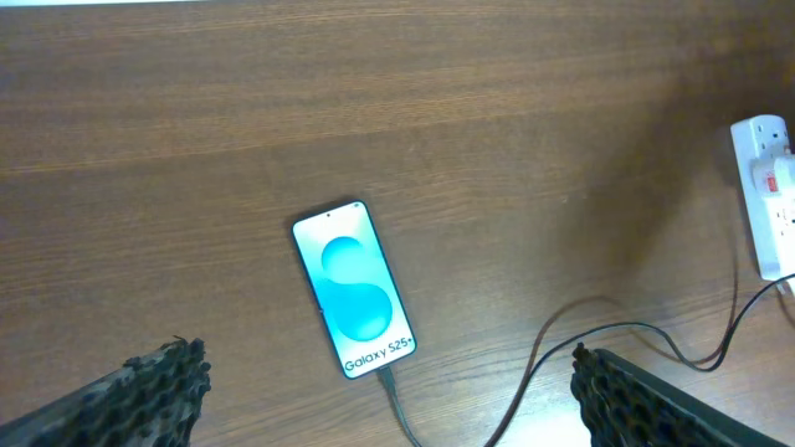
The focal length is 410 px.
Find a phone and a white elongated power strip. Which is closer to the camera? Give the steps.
Phone: at (349, 273), depth ≈ 38.5 cm
White elongated power strip: at (760, 137), depth ≈ 49.9 cm
Depths: 38.5 < 49.9
Closer: phone
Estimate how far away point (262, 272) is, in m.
0.376
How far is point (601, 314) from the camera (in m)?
0.453
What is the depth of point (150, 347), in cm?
34.9
